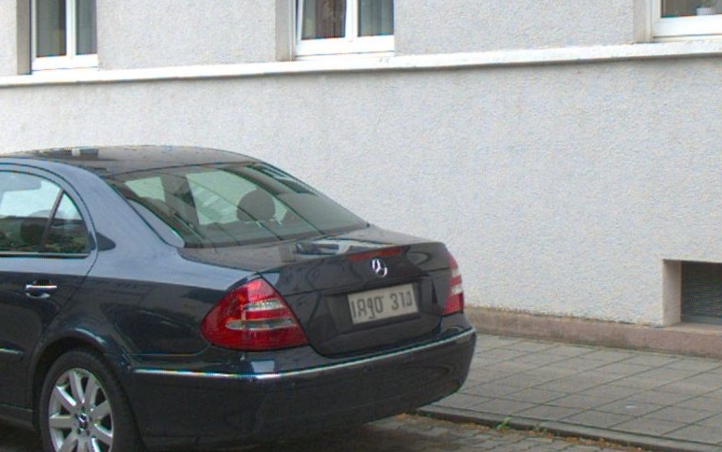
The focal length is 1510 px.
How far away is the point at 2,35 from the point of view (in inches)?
552

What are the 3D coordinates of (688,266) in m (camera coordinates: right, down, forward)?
(2.07, 0.24, 9.61)

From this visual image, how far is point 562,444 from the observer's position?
7507mm

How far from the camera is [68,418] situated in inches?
275

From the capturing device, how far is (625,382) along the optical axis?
28.6 feet

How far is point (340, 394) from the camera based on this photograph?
6.46m

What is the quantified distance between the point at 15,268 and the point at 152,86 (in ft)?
18.6

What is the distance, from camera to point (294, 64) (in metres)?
11.5

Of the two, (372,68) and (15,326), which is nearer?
(15,326)

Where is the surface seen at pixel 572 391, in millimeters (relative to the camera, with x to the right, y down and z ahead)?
(1167, 868, 8430)

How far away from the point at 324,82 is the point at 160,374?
5.16 m

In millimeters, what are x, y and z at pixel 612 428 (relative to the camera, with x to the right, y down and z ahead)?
(1248, 952, 7602)

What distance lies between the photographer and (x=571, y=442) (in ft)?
24.9

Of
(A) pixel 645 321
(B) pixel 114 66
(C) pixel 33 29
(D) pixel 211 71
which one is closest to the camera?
(A) pixel 645 321

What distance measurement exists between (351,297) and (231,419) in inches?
28.3

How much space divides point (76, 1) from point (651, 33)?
19.6 feet

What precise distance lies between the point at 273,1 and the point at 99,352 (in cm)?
534

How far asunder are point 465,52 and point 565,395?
2899 mm

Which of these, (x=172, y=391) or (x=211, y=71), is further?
(x=211, y=71)

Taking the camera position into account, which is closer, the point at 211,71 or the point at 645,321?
the point at 645,321

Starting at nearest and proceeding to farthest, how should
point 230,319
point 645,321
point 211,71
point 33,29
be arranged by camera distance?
1. point 230,319
2. point 645,321
3. point 211,71
4. point 33,29

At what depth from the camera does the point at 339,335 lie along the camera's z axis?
6.52 metres

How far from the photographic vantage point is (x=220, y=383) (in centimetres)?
627
